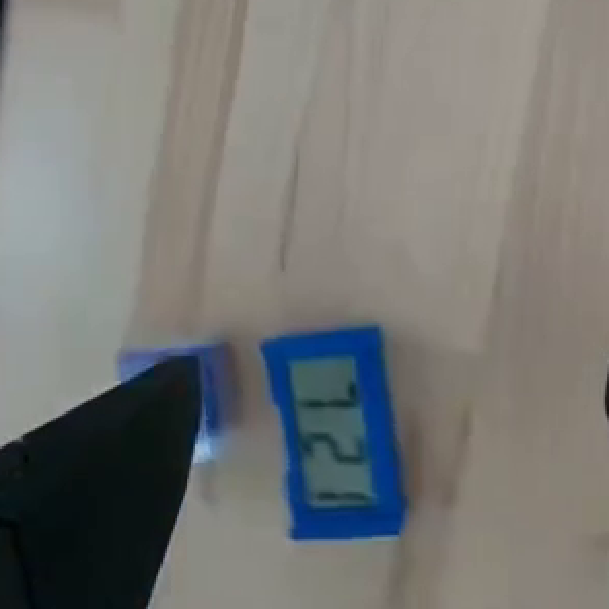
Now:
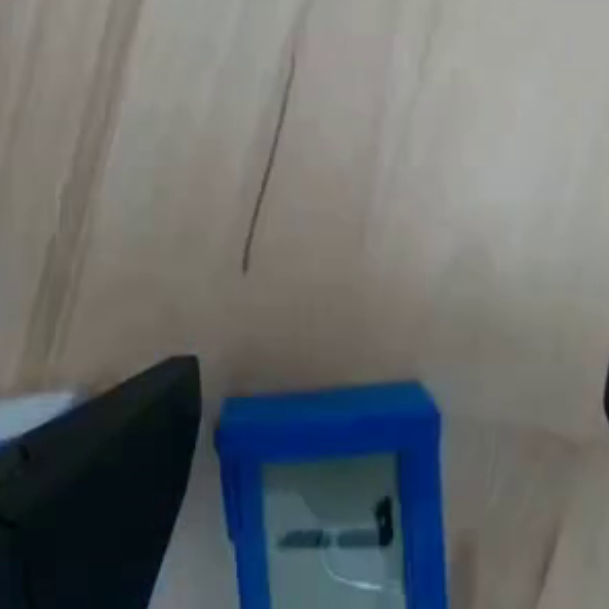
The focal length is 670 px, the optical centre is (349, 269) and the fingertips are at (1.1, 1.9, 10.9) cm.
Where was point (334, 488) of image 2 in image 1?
[326, 376]
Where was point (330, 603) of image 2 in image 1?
[329, 439]
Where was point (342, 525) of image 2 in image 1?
[331, 397]
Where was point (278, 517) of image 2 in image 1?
[300, 392]
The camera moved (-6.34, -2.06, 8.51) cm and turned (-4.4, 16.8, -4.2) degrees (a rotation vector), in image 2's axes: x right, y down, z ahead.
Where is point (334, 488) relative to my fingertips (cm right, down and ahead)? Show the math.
Same point in image 1: (326, 376)
Lens distortion: small
Corrected for the turn = (326, 376) rotated by (4.4, -16.8, 4.2) degrees = (116, 318)
Shift in x = 116 - 334 = -218 px
Pixels from centre = 116 - 349 = -233 px
Depth = (focal length * move right - pixels from centre * move ahead) / shift = (670 * (-6.34) - (-233) * 8.51) / (-218) = (-4247.8 - (-1982.83)) / (-218) = -2264.97 / (-218) = 10.4 cm
Right of the camera = (x - centre x) * depth / focal length = (334 - 349) * 10.4 / 670 = -0.2 cm
Down from the camera = (y - centre y) * depth / focal length = (488 - 269) * 10.4 / 670 = 3.4 cm
Offset = (right, down, depth) - fingertips = (-0.2, 3.4, 10.4) - (1.1, 1.9, 10.9) = (-1.3, 1.5, -0.5) cm
Between the fingers? maybe
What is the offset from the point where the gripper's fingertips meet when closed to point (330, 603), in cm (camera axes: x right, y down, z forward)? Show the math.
Same point in image 1: (329, 439)
Lens distortion: small
Corrected for the turn = (329, 439) rotated by (4.4, -16.8, 4.2) degrees = (116, 383)
Shift in y = 383 - 603 = -220 px
Pixels from centre = 383 - 269 = 114 px
Depth = (focal length * move down - pixels from centre * move ahead) / shift = (670 * (-2.06) - 114 * 8.51) / (-220) = (-1380.2 - 970.14) / (-220) = -2350.34 / (-220) = 10.7 cm
Right of the camera = (x - centre x) * depth / focal length = (330 - 349) * 10.7 / 670 = -0.3 cm
Down from the camera = (y - centre y) * depth / focal length = (603 - 269) * 10.7 / 670 = 5.3 cm
Offset = (right, down, depth) - fingertips = (-0.3, 5.3, 10.7) - (1.1, 1.9, 10.9) = (-1.4, 3.4, -0.2) cm
Between the fingers? no
